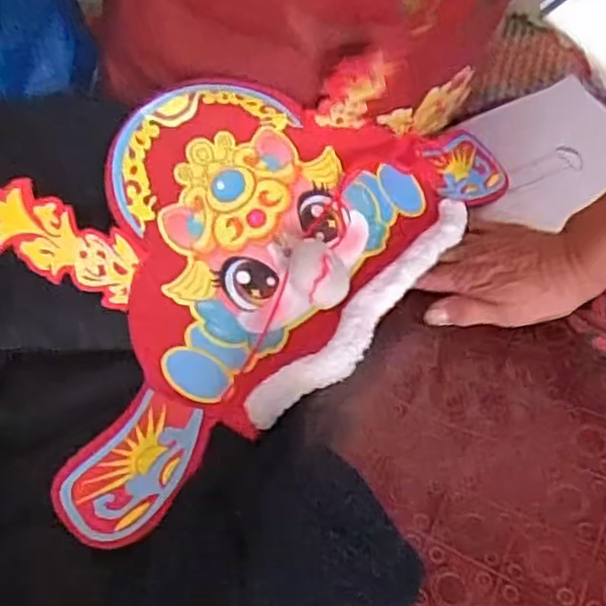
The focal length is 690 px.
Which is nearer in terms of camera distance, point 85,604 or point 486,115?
point 85,604

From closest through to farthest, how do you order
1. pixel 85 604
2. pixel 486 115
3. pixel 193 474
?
pixel 85 604 < pixel 193 474 < pixel 486 115

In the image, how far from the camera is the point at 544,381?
0.471 m

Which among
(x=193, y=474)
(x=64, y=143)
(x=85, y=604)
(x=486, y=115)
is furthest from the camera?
(x=486, y=115)

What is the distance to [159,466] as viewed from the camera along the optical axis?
379mm

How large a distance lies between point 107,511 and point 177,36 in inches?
11.88

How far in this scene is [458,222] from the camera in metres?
0.519

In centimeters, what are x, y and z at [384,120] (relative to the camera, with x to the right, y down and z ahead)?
(5.9, -13.2, 50.9)

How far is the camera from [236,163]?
0.482 meters

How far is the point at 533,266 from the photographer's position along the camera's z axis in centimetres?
48.9

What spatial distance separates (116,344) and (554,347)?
303 mm

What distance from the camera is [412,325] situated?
1.665ft

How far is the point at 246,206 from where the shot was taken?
480mm

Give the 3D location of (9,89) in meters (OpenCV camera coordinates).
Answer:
(-0.216, -0.157, 0.505)

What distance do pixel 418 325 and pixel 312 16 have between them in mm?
222

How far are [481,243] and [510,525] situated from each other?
0.698 feet

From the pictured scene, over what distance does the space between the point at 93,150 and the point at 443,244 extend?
279mm

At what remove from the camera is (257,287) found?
0.464 meters

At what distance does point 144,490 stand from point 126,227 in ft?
0.568

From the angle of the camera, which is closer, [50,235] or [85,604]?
[85,604]

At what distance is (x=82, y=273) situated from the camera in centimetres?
42.8

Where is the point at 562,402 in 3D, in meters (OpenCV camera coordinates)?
(0.170, 0.066, 0.457)

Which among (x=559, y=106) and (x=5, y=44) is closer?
(x=5, y=44)
